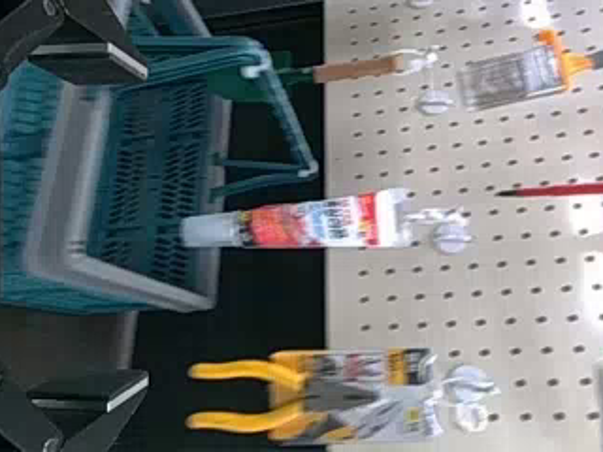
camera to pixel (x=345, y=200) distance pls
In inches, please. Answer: Depth: 14.7 inches.
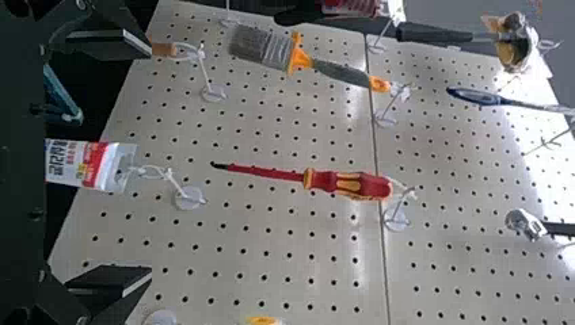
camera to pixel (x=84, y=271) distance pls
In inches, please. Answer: Depth: 13.1 inches.
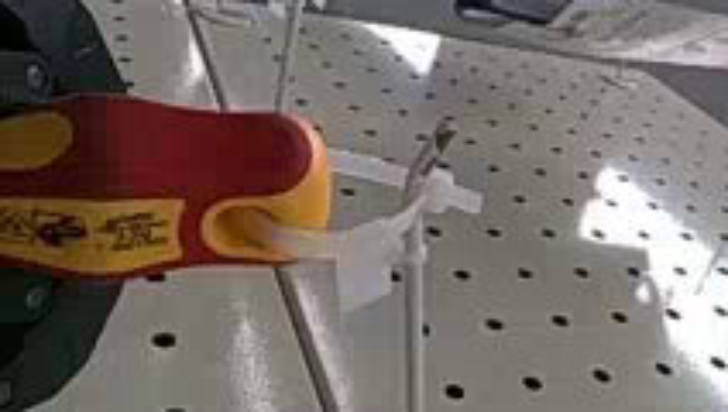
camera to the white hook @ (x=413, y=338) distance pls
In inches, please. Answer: Depth: 6.8 inches.
